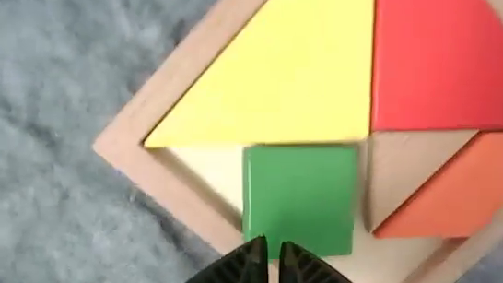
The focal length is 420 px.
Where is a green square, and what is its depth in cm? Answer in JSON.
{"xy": [300, 195], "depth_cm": 13.5}
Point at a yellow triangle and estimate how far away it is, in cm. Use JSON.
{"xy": [285, 65], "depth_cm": 12.4}
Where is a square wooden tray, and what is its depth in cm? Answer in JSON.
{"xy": [157, 174], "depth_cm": 13.2}
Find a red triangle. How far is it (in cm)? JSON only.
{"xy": [447, 53], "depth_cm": 12.6}
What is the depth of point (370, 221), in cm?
14.5
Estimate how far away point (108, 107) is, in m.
0.133
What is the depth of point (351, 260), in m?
0.153
